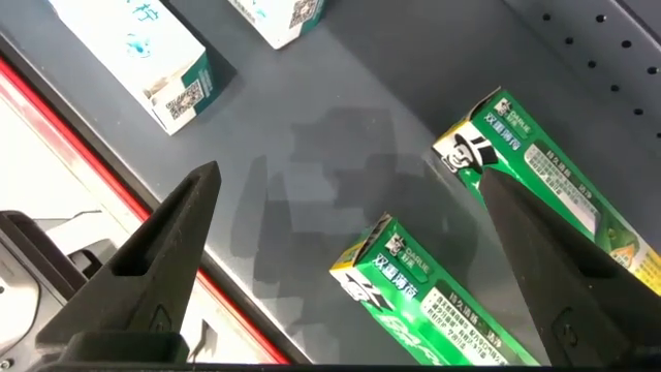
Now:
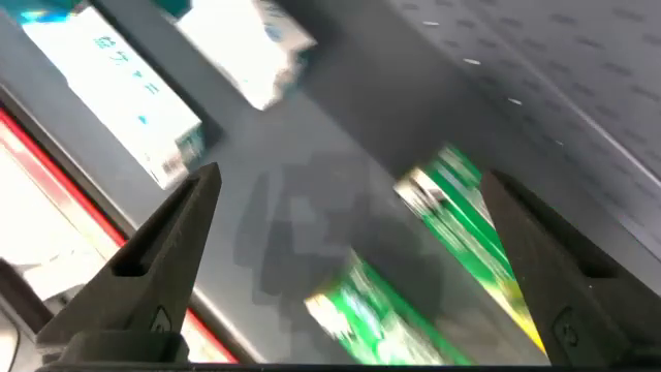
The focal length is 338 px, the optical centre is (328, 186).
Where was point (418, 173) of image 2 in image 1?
[462, 122]
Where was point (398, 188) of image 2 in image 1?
[436, 144]
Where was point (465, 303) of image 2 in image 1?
[506, 273]
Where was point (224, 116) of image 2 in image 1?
[237, 57]
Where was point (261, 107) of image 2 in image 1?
[278, 45]
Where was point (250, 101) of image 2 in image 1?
[265, 38]
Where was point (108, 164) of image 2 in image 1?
[109, 111]
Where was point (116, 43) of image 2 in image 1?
out of view
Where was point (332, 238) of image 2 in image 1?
[358, 197]
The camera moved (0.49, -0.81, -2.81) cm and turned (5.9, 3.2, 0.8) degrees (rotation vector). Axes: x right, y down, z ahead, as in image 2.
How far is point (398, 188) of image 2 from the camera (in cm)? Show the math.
Match in image 1: (436, 144)
Lens distortion: small
Without the rotation = (436, 144) rotated by (-5.9, -3.2, -0.8) degrees = (414, 178)
Disparity in x = 414 − 398 = 16 px
Pixels from centre = 414 − 328 = 86 px
Depth = (focal length × move right − pixels from centre × move ahead) ÷ disparity = (338 × 0.49 − 86 × (-2.81)) ÷ 16 = (165.62 − (-241.66)) ÷ 16 = 407.28 ÷ 16 = 25.5 cm
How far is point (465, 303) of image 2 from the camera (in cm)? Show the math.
Match in image 1: (506, 273)
Lens distortion: small
Without the rotation = (506, 273) rotated by (-5.9, -3.2, -0.8) degrees = (489, 306)
Disparity in x = 489 − 465 = 24 px
Pixels from centre = 489 − 328 = 161 px
Depth = (focal length × move right − pixels from centre × move ahead) ÷ disparity = (338 × 0.49 − 161 × (-2.81)) ÷ 24 = (165.62 − (-452.41)) ÷ 24 = 618.03 ÷ 24 = 25.8 cm
